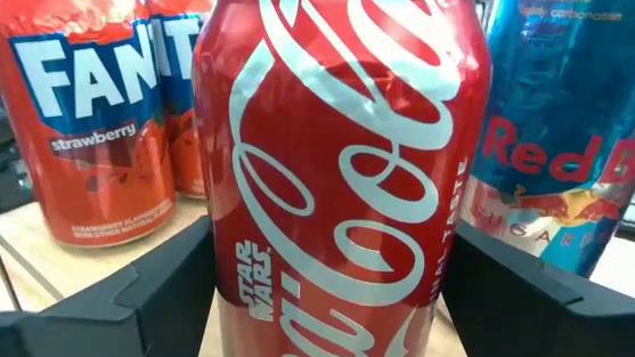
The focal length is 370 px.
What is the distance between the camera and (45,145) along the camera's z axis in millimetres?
149

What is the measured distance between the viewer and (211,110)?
7.2 centimetres

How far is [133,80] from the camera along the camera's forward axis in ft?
0.51

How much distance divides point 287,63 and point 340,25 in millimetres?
11

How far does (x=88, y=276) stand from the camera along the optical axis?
0.17 m

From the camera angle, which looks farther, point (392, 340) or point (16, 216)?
point (16, 216)

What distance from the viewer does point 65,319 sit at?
44mm

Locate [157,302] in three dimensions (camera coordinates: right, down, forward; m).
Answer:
(-0.029, 0.022, 0.066)

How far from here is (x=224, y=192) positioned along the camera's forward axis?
7.9cm

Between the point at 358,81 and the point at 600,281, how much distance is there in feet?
1.50

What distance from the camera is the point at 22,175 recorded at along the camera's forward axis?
0.44 metres

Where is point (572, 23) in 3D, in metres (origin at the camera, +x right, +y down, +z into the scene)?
(0.061, -0.037, 0.090)

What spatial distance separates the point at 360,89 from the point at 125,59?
129 millimetres

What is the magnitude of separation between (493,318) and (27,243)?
214mm

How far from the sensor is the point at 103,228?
0.17 m

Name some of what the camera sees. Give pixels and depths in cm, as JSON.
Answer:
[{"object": "Red Bull can", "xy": [566, 106], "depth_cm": 9.7}]

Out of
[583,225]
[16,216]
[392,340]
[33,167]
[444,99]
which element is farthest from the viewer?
[16,216]

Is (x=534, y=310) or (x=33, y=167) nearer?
(x=534, y=310)
